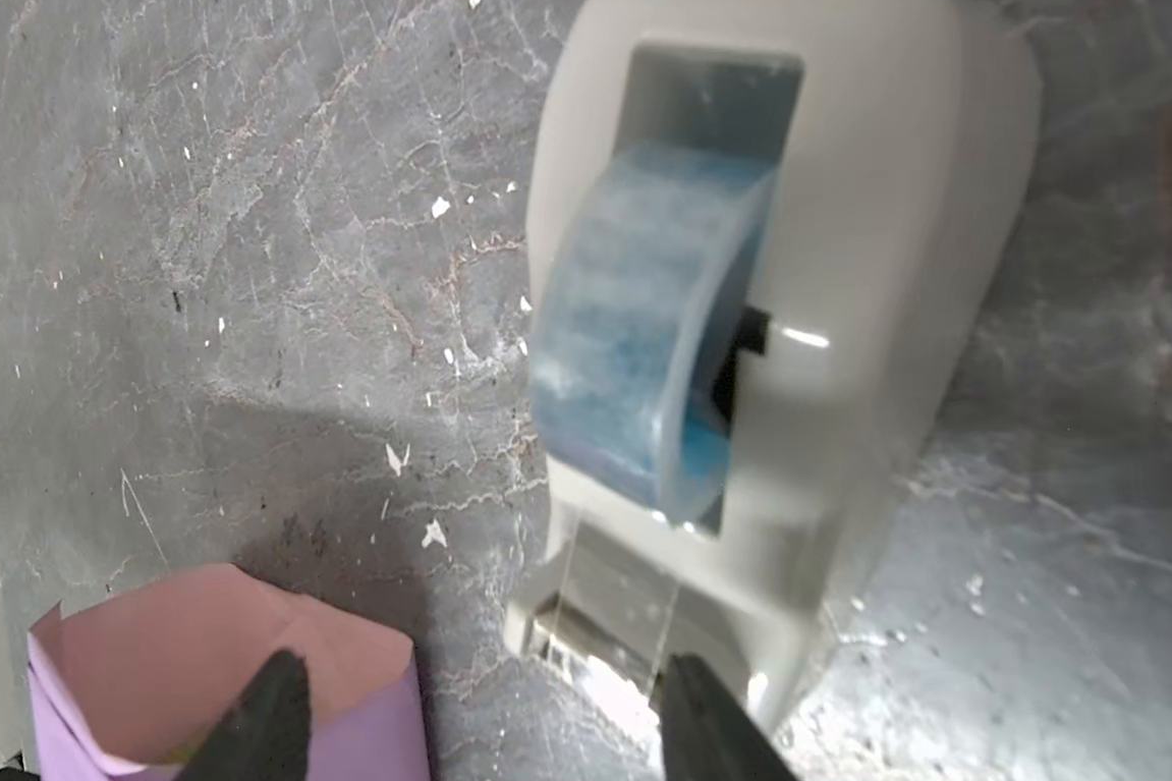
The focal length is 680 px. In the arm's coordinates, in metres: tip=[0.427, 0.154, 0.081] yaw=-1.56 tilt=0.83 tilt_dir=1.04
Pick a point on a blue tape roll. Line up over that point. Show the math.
Blue tape roll: pixel (643, 316)
Where the gripper would land: (604, 597)
Offset right in the picture ≈ 0.023 m
Offset up in the picture ≈ 0.050 m
Picture right, in the arm's axes = (cos(yaw), sin(yaw)) = (cos(-1.56), sin(-1.56)) = (0.011, -1.000)
Picture up, in the arm's axes = (-sin(yaw), cos(yaw)) = (1.000, 0.011)
Move = offset right × picture right + offset up × picture up = 0.023 × (0.011, -1.000) + 0.050 × (1.000, 0.011) = (0.050, -0.022) m
Target = tip + move = (0.427, 0.154) + (0.050, -0.022) = (0.477, 0.132) m
Length of the move = √(0.050² + (-0.022)²) = 0.055 m
Already lined up (within 0.02 m)? 0.055 ≥ 0.02, so no
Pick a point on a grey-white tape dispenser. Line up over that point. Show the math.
Grey-white tape dispenser: pixel (874, 158)
Where the gripper would land: (604, 597)
Offset right in the picture ≈ 0.043 m
Offset up in the picture ≈ 0.066 m
Picture right, in the arm's axes = (cos(yaw), sin(yaw)) = (cos(-1.56), sin(-1.56)) = (0.011, -1.000)
Picture up, in the arm's axes = (-sin(yaw), cos(yaw)) = (1.000, 0.011)
Move = offset right × picture right + offset up × picture up = 0.043 × (0.011, -1.000) + 0.066 × (1.000, 0.011) = (0.066, -0.042) m
Target = tip + move = (0.427, 0.154) + (0.066, -0.042) = (0.493, 0.112) m
Length of the move = √(0.066² + (-0.042)²) = 0.078 m
Already lined up (within 0.02 m)? 0.078 ≥ 0.02, so no
